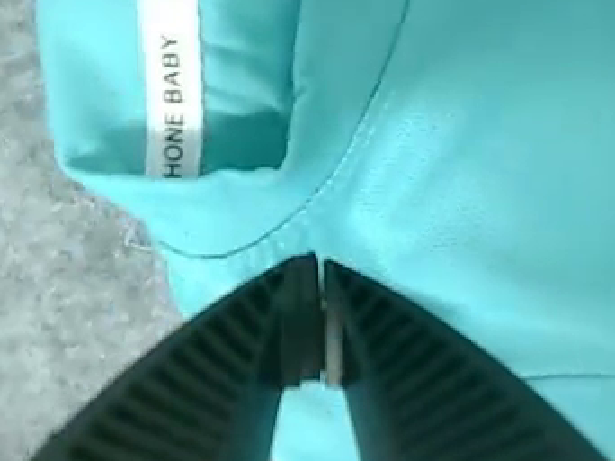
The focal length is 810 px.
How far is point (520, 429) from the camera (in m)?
0.092
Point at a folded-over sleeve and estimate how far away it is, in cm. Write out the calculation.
Location: (157, 67)
Endpoints: (48, 115), (404, 12)
Apparent size = √((404 − 48)² + (115 − 12)²) = 371 px
True size ≈ 6.6 cm
Depth = focal length × true size / apparent size = 810 × 6.6 / 371 = 14.4 cm
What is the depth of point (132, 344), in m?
0.192
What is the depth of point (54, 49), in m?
0.143
